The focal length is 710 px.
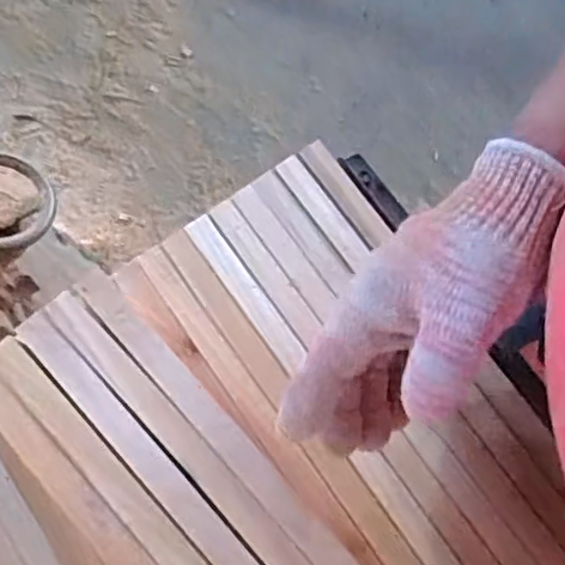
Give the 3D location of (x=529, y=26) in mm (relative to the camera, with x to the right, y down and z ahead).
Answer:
(605, -627, 1738)

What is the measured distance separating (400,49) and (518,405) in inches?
55.48

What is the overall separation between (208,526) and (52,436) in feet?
0.324

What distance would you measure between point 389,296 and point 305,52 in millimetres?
1466

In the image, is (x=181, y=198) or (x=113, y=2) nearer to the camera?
(x=181, y=198)

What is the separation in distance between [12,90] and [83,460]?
1404 millimetres

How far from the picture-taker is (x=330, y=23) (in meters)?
1.710

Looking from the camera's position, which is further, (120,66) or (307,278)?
(120,66)

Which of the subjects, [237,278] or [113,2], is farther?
[113,2]

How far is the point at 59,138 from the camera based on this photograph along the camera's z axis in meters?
1.567

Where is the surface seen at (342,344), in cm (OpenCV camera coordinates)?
(2.8, 2.9, 33.8)

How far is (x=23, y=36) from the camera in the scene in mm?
1639

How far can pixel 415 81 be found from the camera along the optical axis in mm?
1705

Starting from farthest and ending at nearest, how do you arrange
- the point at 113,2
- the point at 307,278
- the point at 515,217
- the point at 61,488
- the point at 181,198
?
1. the point at 113,2
2. the point at 181,198
3. the point at 307,278
4. the point at 61,488
5. the point at 515,217

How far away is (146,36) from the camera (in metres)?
1.683

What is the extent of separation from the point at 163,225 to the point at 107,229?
117 mm

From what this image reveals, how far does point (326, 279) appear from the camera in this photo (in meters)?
0.480

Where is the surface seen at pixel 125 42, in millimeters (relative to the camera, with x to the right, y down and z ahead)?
(-376, -574, 1674)

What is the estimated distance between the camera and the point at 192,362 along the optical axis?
1.499 ft

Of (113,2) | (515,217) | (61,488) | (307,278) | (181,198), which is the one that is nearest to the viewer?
(515,217)

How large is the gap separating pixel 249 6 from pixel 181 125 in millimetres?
366

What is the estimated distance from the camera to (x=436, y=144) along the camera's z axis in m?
1.650

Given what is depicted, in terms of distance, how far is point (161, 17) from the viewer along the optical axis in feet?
5.561
